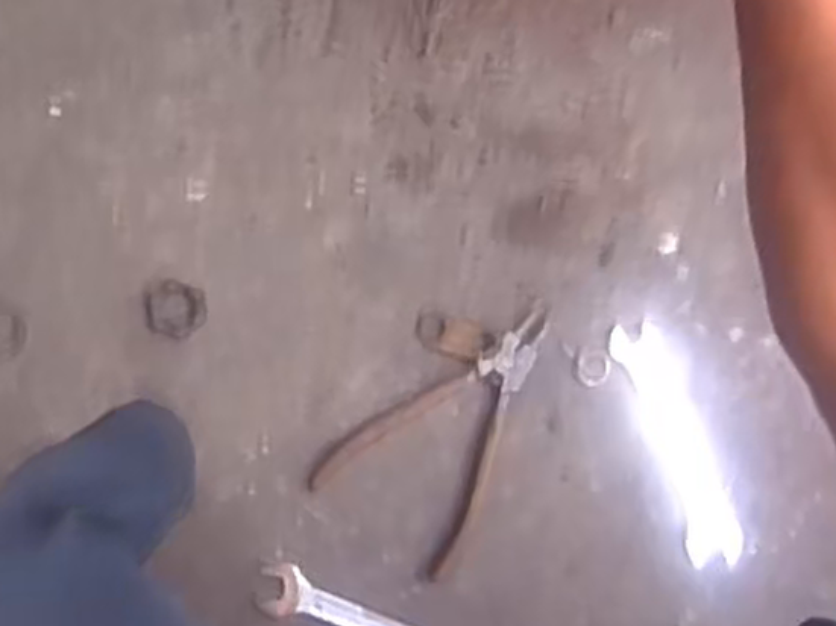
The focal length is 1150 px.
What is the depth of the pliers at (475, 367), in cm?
64.1
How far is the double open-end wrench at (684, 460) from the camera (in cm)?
65.3
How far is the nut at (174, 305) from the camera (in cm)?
61.5
